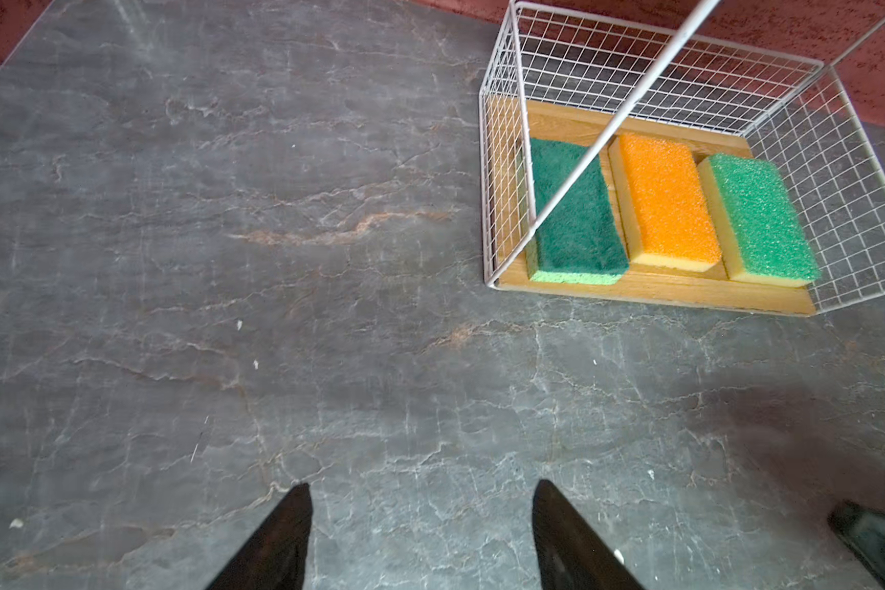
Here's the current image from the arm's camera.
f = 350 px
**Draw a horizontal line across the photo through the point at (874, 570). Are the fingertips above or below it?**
above

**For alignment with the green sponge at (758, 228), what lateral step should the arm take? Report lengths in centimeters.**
right by 29.5 centimeters

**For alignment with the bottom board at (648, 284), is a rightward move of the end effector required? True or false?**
true

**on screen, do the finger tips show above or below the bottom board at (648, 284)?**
below

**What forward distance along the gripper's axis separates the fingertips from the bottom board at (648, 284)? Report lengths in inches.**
7.8 inches

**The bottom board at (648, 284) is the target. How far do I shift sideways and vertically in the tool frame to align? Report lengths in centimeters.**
right by 19.0 centimeters; down by 2.6 centimeters

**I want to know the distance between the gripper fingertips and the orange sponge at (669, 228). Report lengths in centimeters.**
29.8 centimeters

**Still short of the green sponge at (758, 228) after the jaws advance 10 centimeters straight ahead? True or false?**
true

